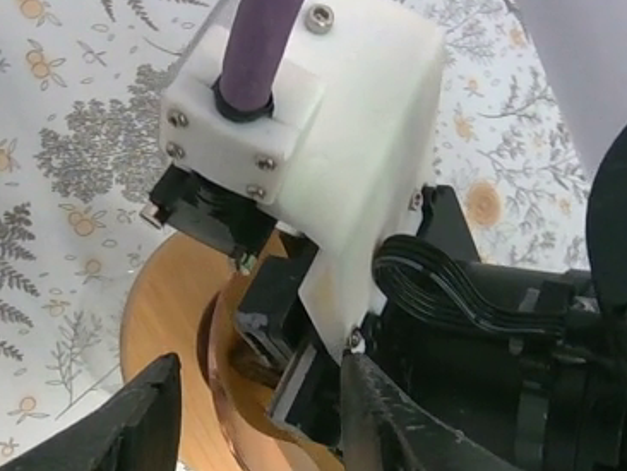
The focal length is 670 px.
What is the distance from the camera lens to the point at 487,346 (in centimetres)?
15.9

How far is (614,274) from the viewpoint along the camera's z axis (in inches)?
3.54

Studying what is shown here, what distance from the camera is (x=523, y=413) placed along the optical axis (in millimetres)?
152

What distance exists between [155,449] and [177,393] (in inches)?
1.09

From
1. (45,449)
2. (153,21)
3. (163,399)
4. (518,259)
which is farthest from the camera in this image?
(518,259)

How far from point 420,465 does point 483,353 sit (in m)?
0.080

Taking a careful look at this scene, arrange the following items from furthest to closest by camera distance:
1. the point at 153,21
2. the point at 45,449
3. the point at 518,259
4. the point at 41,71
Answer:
the point at 518,259
the point at 153,21
the point at 41,71
the point at 45,449

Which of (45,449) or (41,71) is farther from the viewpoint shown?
(41,71)

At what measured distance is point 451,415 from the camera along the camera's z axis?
16.4 centimetres

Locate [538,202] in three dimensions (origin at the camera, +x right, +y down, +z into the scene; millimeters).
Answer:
(204, -29, 628)

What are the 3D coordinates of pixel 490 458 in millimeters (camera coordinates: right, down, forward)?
(24, 30, 89)

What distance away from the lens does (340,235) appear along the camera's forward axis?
0.399ft

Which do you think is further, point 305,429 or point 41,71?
point 41,71

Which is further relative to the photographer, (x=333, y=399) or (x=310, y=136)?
(x=333, y=399)

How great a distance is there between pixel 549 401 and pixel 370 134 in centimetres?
7.4

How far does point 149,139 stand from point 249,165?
1.132 ft

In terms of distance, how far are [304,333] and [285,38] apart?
0.091 m

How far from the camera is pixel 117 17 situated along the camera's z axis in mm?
423

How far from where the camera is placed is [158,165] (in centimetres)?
42.8

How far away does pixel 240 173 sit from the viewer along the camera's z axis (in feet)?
0.333

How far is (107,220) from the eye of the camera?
1.330ft

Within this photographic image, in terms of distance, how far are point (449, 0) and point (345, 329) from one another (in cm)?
50.2

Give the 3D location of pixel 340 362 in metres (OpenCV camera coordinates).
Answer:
(0.005, 0.027, 0.142)
